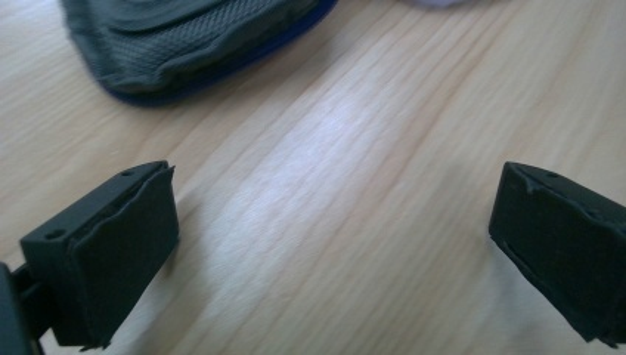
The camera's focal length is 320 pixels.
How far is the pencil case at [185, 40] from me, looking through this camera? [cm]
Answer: 10.3 cm
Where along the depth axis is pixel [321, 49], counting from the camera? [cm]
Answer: 12.8 cm
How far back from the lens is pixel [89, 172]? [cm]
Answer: 10.3 cm
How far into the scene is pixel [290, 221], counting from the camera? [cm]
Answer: 9.9 cm
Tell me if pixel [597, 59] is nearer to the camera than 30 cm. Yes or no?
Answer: Yes
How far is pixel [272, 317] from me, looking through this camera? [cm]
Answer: 8.9 cm
